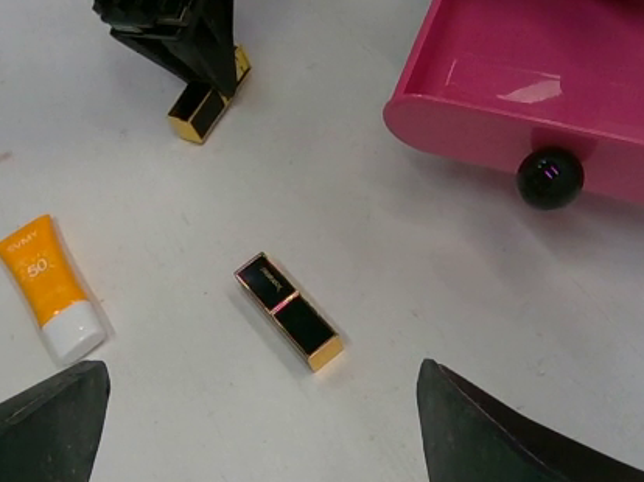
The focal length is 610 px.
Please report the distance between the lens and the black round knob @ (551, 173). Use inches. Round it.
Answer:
11 in
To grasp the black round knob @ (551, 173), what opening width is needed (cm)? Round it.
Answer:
3 cm
